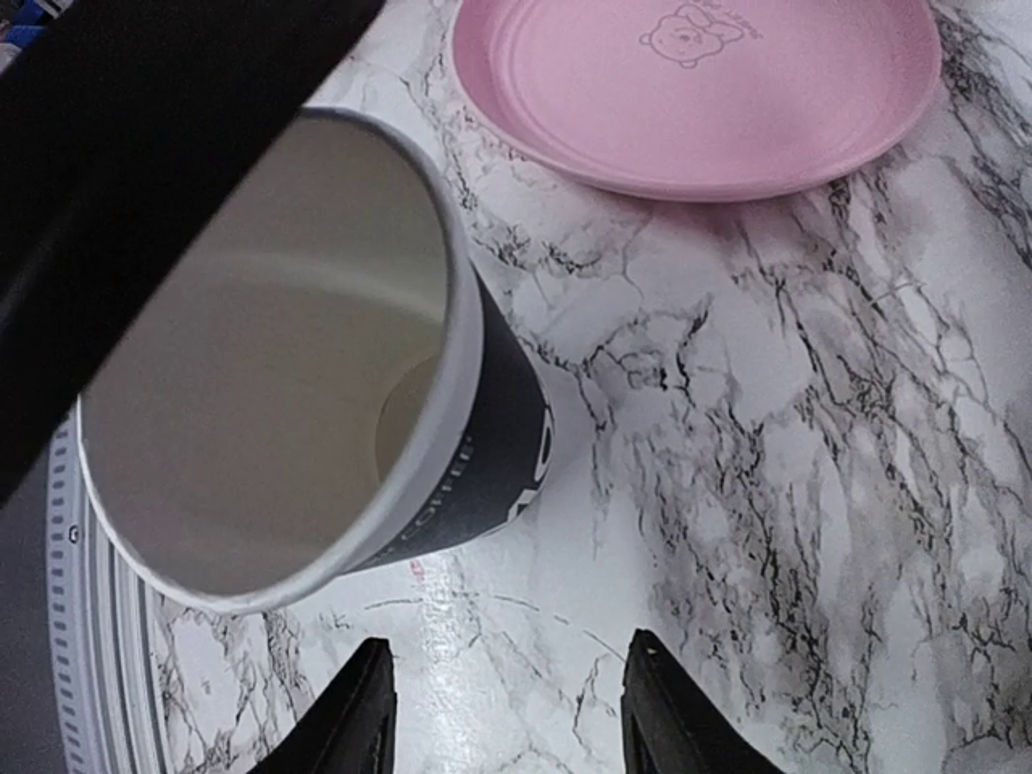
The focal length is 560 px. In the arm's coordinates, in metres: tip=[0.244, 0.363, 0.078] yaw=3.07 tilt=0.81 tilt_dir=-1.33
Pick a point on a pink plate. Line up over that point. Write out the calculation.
Pink plate: at (682, 100)
Where the gripper would land: (577, 620)
Offset right in the image ≈ 0.053 m
Offset up in the image ≈ 0.177 m
Image right, in the arm's axes = (cos(yaw), sin(yaw)) = (cos(3.07), sin(3.07)) = (-0.997, 0.072)
Image up, in the arm's axes = (-sin(yaw), cos(yaw)) = (-0.072, -0.997)
Move = offset right * image right + offset up * image up = 0.053 * (-0.997, 0.072) + 0.177 * (-0.072, -0.997) = (-0.066, -0.173) m
Goal = tip + move = (0.244, 0.363) + (-0.066, -0.173) = (0.178, 0.190) m
Length of the move = sqrt((-0.066)^2 + (-0.173)^2) = 0.185 m
Lined up before moving (within 0.02 m)? 0.185 >= 0.02, so no
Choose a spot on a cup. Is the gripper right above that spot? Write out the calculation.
Cup: at (316, 410)
Where the gripper would land: (577, 620)
Offset right in the image ≈ -0.062 m
Offset up in the image ≈ 0.060 m
Image right, in the arm's axes = (cos(yaw), sin(yaw)) = (cos(3.07), sin(3.07)) = (-0.997, 0.072)
Image up, in the arm's axes = (-sin(yaw), cos(yaw)) = (-0.072, -0.997)
Move = offset right * image right + offset up * image up = -0.062 * (-0.997, 0.072) + 0.060 * (-0.072, -0.997) = (0.057, -0.064) m
Goal = tip + move = (0.244, 0.363) + (0.057, -0.064) = (0.301, 0.299) m
Length of the move = sqrt(0.057^2 + (-0.064)^2) = 0.086 m
Lined up (within 0.02 m)? 0.086 >= 0.02, so no
